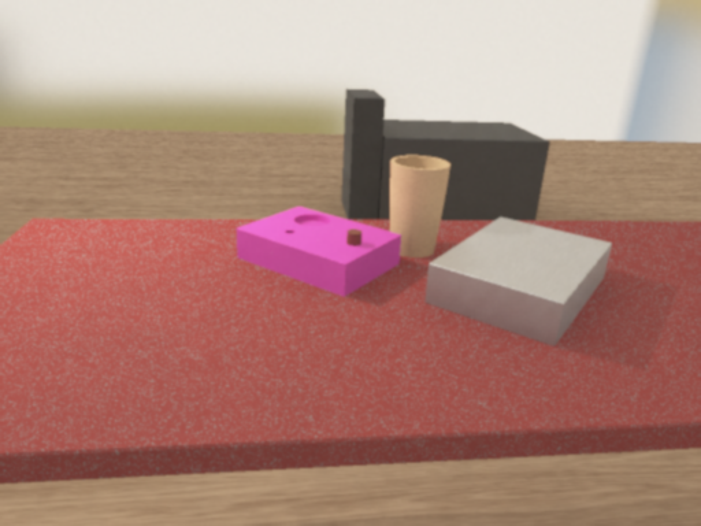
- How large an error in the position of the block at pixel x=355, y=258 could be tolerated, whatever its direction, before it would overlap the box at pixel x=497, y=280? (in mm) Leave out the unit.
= 83
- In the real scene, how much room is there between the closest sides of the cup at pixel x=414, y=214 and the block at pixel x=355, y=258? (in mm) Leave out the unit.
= 24
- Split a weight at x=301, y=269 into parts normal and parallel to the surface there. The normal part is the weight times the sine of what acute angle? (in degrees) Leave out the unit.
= 0
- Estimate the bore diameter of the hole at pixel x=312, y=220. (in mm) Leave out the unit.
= 52
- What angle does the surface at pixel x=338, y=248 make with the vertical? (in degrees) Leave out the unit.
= 89
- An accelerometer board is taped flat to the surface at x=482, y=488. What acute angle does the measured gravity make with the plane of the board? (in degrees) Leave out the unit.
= 90
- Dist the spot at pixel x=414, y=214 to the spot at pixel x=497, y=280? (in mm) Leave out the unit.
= 189
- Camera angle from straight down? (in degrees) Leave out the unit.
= 66
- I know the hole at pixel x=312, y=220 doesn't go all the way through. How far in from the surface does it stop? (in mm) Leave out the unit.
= 10
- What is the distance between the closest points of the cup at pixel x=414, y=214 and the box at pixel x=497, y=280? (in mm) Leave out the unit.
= 60
